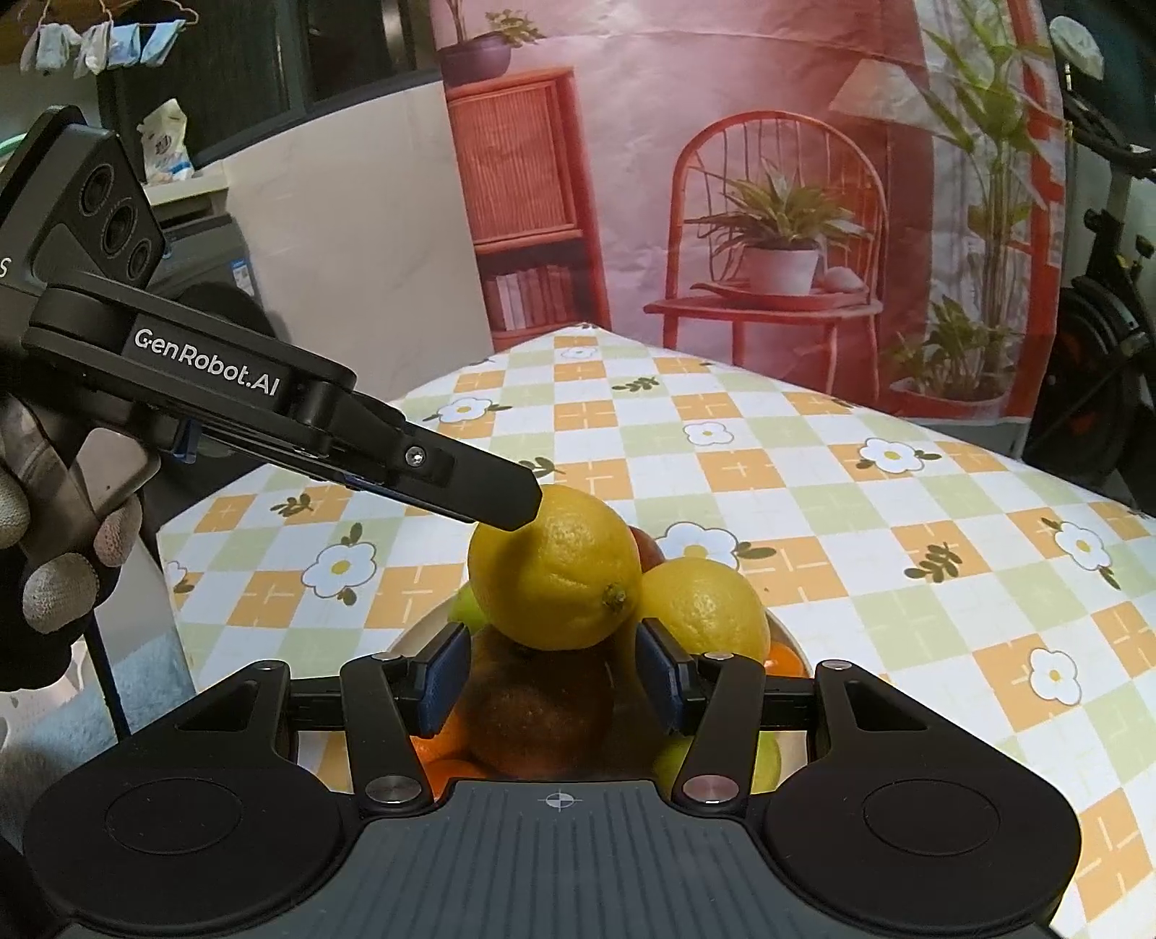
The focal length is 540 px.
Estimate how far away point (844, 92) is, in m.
0.61
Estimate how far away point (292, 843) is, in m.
0.04
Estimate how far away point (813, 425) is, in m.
0.43
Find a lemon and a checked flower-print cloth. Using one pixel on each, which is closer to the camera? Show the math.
Lemon: pixel (555, 585), depth ~ 13.8 cm
Checked flower-print cloth: pixel (973, 578), depth ~ 25.3 cm
Compare the depths: 13.8 < 25.3
Closer: lemon
